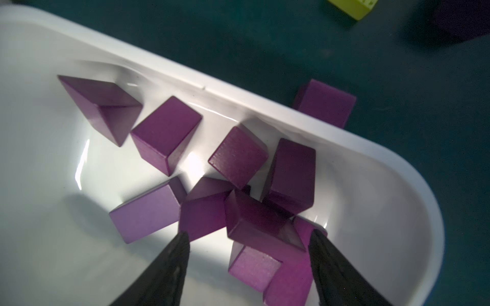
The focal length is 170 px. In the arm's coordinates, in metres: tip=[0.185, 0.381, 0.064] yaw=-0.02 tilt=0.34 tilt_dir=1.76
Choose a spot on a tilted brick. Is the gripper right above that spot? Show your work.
Tilted brick: pixel (265, 223)
Going straight down, the gripper lands at: (246, 238)
Offset right in the picture ≈ 0.011 m
Offset up in the picture ≈ 0.005 m
Picture right, in the arm's axes = (cos(yaw), sin(yaw)) = (cos(-0.02), sin(-0.02)) = (1.000, -0.020)
Picture up, in the arm's axes = (-sin(yaw), cos(yaw)) = (0.020, 1.000)
Move = offset right × picture right + offset up × picture up = 0.011 × (1.000, -0.020) + 0.005 × (0.020, 1.000) = (0.011, 0.005) m
Target = tip + move = (0.185, 0.381) + (0.011, 0.005) = (0.196, 0.386) m
Distance to move = √(0.011² + 0.005²) = 0.012 m
Lined up (within 0.02 m)? 0.012 < 0.02, so yes
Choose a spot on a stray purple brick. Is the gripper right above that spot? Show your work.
Stray purple brick: pixel (325, 103)
Going straight down, the gripper lands at: (246, 238)
Offset right in the picture ≈ 0.046 m
Offset up in the picture ≈ 0.073 m
Picture right, in the arm's axes = (cos(yaw), sin(yaw)) = (cos(-0.02), sin(-0.02)) = (1.000, -0.020)
Picture up, in the arm's axes = (-sin(yaw), cos(yaw)) = (0.020, 1.000)
Move = offset right × picture right + offset up × picture up = 0.046 × (1.000, -0.020) + 0.073 × (0.020, 1.000) = (0.047, 0.072) m
Target = tip + move = (0.185, 0.381) + (0.047, 0.072) = (0.232, 0.453) m
Distance to move = √(0.047² + 0.072²) = 0.086 m
Lined up (within 0.02 m)? 0.086 ≥ 0.02, so no
